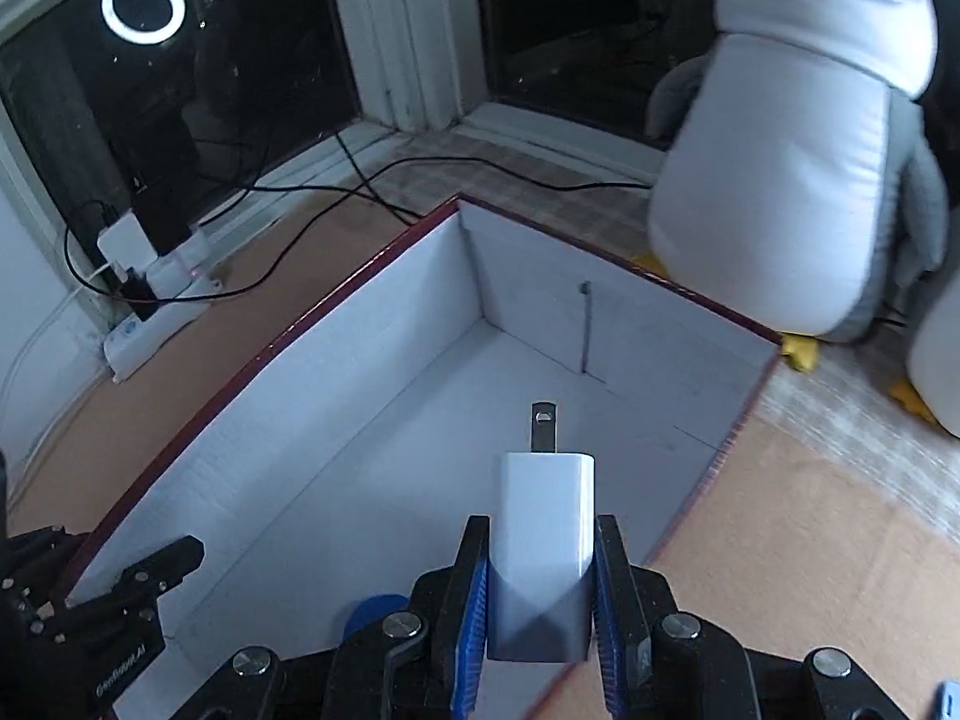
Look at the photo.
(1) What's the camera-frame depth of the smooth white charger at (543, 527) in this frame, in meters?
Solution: 0.102 m
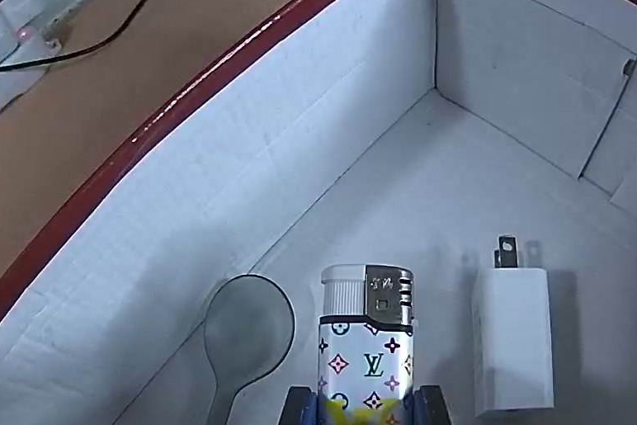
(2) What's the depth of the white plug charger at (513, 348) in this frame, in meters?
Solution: 0.153 m
